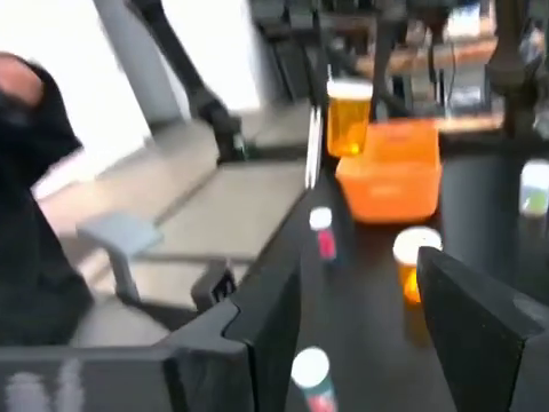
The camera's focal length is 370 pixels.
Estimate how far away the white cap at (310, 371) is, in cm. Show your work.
Real span ~ 2.7 cm
Opposite edges: (310, 347), (310, 387)
Apparent span = 387 - 347 = 40 px
Distance = focal length * real span / apparent span = 370 * 2.7 / 40 = 25.0 cm
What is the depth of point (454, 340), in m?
0.081
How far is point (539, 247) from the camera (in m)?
0.380
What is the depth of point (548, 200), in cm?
43.7
